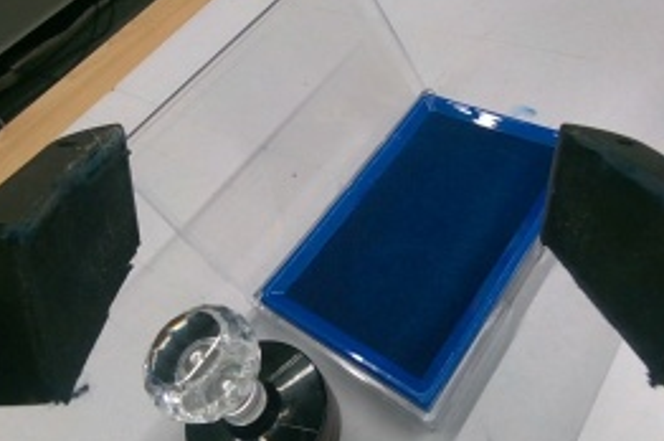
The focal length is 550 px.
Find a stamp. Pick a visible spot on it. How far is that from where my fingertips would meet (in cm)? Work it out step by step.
Where the fingertips would meet: pixel (336, 169), depth ≈ 10.8 cm
Stamp: pixel (236, 396), depth ≈ 15.8 cm
Ahead = object depth - fingertip depth = 15.8 - 10.8 = 5.0 cm
Right of the fingertips ≈ -2.7 cm
Down from the fingertips ≈ 6.3 cm
Total distance = √(ahead² + right² + down²) = √(5.0² + (-2.7)² + 6.3²) = 8.5 cm
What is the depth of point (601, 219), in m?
0.089
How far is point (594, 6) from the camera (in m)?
0.305
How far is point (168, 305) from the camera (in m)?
0.258
